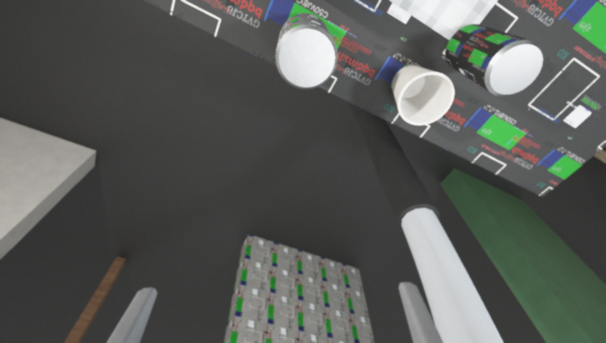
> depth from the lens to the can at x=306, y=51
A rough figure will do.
34 cm.
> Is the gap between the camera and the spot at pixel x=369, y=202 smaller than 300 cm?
Yes.
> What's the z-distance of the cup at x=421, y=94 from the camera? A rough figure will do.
48 cm.
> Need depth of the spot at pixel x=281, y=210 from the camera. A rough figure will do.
173 cm.
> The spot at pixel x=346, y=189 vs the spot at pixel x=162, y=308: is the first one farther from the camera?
No.
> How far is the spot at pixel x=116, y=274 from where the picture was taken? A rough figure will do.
184 cm.
